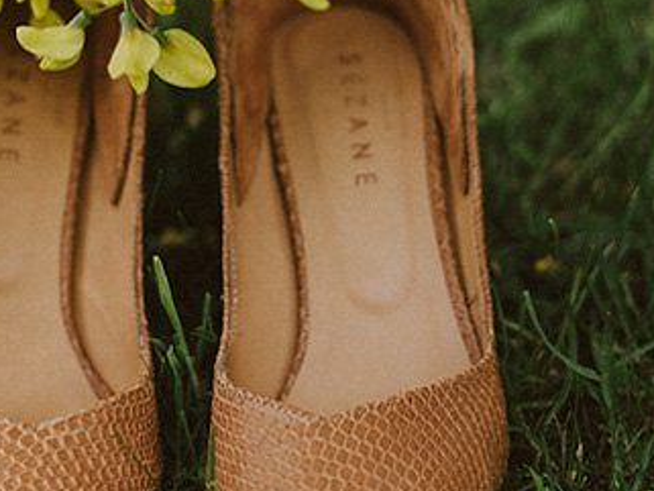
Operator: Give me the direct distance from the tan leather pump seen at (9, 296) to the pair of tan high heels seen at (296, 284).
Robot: Best guess: 8.9 centimeters.
